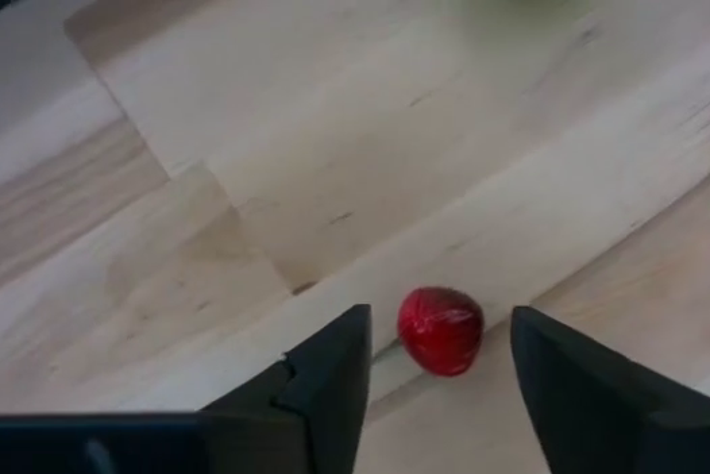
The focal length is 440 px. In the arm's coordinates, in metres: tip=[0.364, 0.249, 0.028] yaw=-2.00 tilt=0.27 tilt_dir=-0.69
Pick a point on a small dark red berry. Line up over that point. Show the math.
Small dark red berry: pixel (440, 328)
Going straight down, the gripper lands at: (441, 319)
Offset right in the image ≈ -0.001 m
Offset up in the image ≈ -0.003 m
Image right, in the arm's axes = (cos(yaw), sin(yaw)) = (cos(-2.00), sin(-2.00)) = (-0.416, -0.909)
Image up, in the arm's axes = (-sin(yaw), cos(yaw)) = (0.909, -0.416)
Move = offset right × image right + offset up × image up = -0.001 × (-0.416, -0.909) + (-0.003) × (0.909, -0.416) = (-0.002, 0.002) m
Goal = tip + move = (0.364, 0.249) + (-0.002, 0.002) = (0.362, 0.251) m
Distance to move = √((-0.002)² + 0.002²) = 0.003 m
Lined up before moving (within 0.02 m)? 0.003 < 0.02, so yes
